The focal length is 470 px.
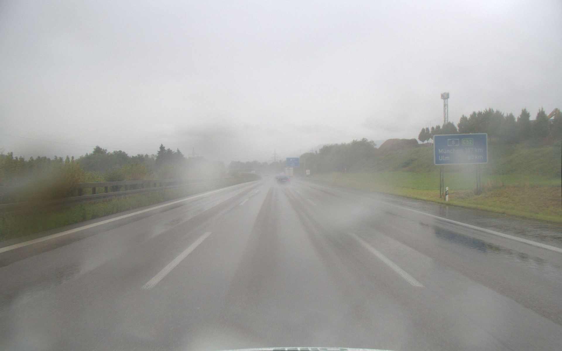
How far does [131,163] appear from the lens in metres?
23.7

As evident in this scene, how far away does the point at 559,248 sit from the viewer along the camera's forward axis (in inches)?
382

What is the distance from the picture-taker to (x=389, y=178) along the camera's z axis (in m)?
32.2

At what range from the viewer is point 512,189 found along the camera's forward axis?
28.6m

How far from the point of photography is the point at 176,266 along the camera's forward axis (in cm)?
788

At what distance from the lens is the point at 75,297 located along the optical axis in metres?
5.74

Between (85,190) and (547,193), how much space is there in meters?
22.0

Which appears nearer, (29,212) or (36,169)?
(29,212)

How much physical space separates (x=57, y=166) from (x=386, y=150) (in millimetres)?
22588

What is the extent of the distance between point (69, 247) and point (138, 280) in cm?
398

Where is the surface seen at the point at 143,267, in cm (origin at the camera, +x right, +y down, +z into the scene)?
(-232, 148, 770)

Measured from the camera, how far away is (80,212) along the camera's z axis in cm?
1520

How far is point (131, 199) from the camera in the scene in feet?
68.5

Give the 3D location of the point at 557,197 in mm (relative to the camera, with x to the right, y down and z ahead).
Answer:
(13207, 1155, 22970)

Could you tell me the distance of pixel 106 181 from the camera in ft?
69.4

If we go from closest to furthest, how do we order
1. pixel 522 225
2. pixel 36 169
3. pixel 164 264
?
pixel 164 264 → pixel 36 169 → pixel 522 225

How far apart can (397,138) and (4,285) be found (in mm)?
28335

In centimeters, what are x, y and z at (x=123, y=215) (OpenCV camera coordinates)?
(-583, 148, 1702)

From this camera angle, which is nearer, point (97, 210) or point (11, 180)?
point (11, 180)

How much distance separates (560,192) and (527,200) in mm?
1589

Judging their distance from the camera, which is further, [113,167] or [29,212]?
[113,167]

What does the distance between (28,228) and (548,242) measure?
12563 mm

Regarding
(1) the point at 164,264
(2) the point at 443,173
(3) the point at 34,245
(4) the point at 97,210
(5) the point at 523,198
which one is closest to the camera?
(1) the point at 164,264
